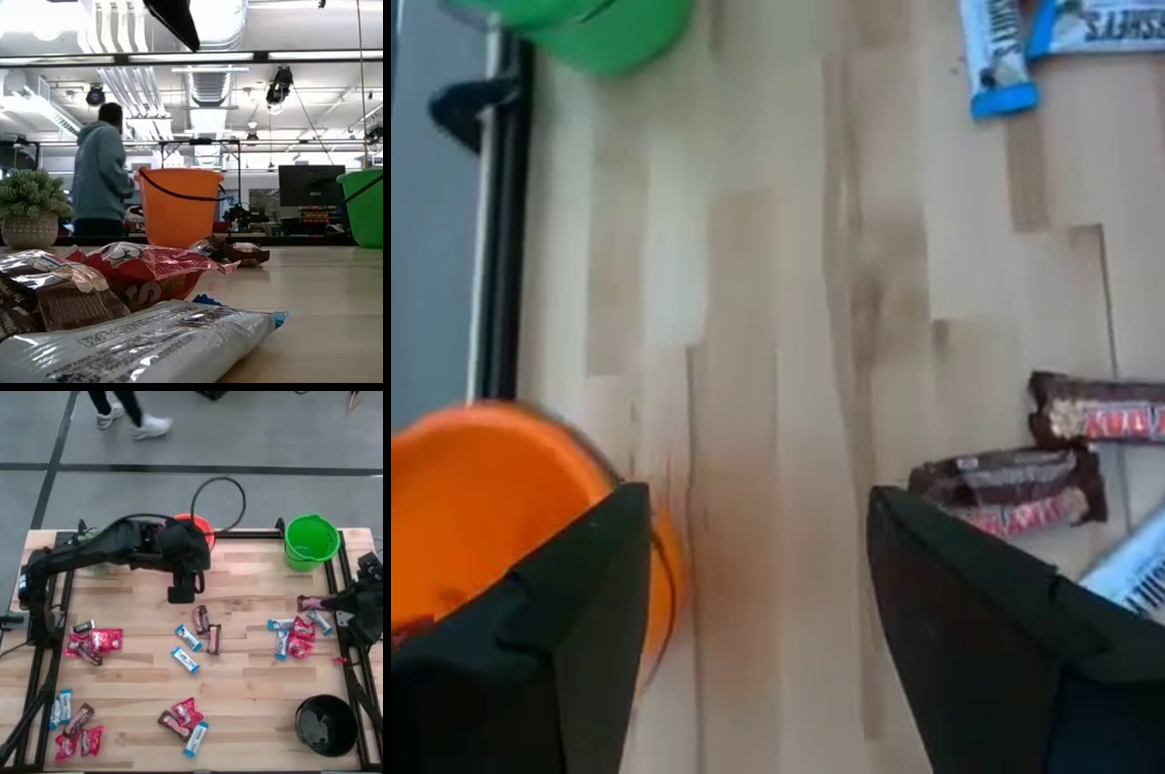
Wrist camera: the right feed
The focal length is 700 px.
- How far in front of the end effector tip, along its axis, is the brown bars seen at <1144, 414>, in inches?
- about 8.0 inches
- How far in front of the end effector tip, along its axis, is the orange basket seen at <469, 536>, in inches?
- about 9.9 inches
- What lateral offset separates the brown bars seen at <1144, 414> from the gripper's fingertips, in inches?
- right: 7.7 inches
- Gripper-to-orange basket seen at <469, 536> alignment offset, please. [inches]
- left: 5.6 inches, down: 6.2 inches
